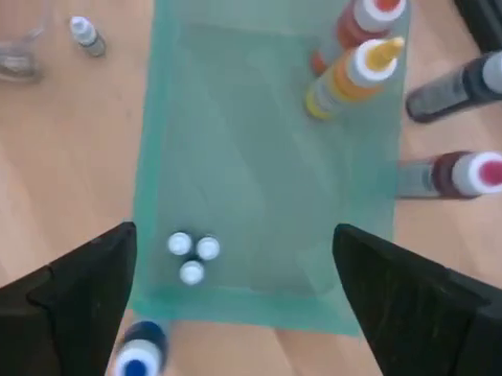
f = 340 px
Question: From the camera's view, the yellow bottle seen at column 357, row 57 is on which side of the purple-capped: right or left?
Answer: left

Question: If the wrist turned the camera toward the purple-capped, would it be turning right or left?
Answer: right

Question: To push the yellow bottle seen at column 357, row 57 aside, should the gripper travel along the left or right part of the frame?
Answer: right

